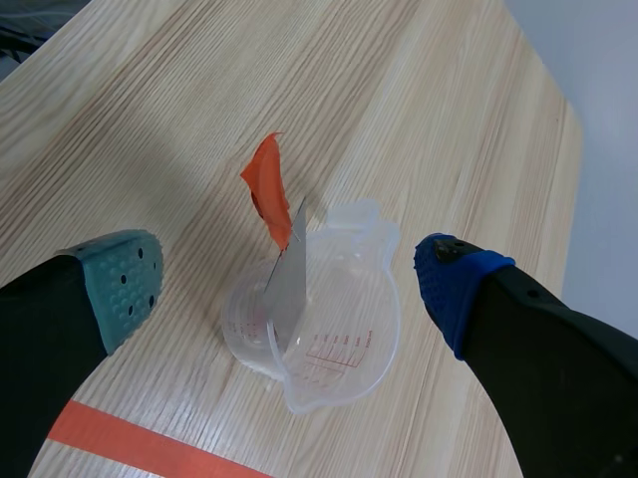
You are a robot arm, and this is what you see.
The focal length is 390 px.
### Can you tell if the surface at column 532, row 27 is more than 1500 millimetres away from the camera?
[A] Yes [B] No
B

### Can you tell if the surface at column 314, row 275 is more than 800 millimetres away from the camera?
[A] Yes [B] No
B

### Can you tell if the surface at column 99, row 417 is more than 400 millimetres away from the camera?
[A] Yes [B] No
B

### Can you tell if the surface at column 335, row 57 is more than 100 millimetres away from the camera?
[A] Yes [B] No
A

### Can you tell if the surface at column 215, row 418 is more than 100 millimetres away from the camera?
[A] No [B] Yes
B

### Can you tell if the surface at column 482, row 22 is more than 1000 millimetres away from the camera?
[A] No [B] Yes
A

